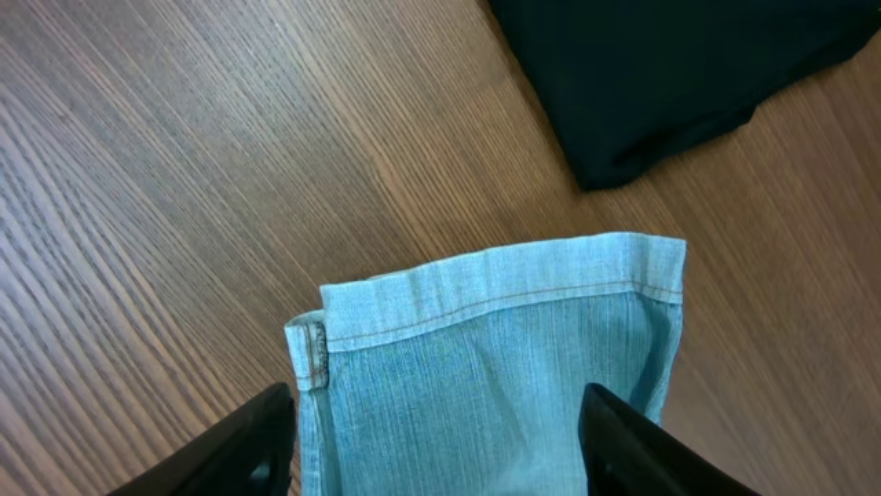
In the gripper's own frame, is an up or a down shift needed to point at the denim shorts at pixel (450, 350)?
down
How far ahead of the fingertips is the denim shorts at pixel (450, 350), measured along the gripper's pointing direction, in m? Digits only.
0.111
